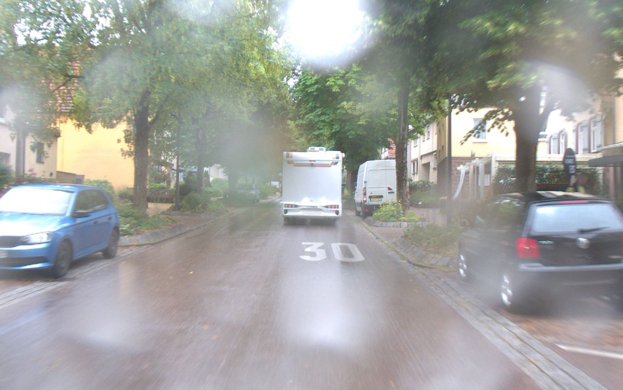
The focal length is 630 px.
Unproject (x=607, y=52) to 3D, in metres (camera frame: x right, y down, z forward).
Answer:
(5.28, -2.42, 11.07)

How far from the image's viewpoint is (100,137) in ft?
140

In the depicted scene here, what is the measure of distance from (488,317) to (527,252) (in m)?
0.86

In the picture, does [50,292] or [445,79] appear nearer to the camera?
[50,292]

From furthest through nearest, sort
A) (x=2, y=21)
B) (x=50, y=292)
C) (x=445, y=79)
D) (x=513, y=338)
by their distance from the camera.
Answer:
1. (x=2, y=21)
2. (x=445, y=79)
3. (x=50, y=292)
4. (x=513, y=338)

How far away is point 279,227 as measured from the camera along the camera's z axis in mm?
22911

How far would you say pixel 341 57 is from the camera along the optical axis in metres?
13.4

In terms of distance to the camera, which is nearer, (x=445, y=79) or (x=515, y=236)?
(x=515, y=236)

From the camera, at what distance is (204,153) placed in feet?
105

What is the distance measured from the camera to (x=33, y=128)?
2388 centimetres

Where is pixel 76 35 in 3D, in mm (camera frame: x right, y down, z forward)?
(-6586, -4256, 17775)

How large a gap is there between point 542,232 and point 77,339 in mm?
5264

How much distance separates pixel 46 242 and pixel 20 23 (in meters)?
9.94

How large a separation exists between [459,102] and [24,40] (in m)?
12.1

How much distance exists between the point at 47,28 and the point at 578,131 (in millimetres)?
20854

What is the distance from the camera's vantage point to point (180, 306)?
7871 millimetres

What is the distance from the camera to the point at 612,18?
31.6 feet

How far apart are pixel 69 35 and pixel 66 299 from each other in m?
11.4

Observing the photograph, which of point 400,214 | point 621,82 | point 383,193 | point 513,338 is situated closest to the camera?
point 513,338

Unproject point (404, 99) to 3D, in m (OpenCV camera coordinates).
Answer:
(3.59, -3.48, 24.05)

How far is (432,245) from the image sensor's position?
13692 mm

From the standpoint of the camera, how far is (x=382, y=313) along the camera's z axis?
24.6ft

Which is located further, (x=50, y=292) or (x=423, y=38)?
(x=423, y=38)
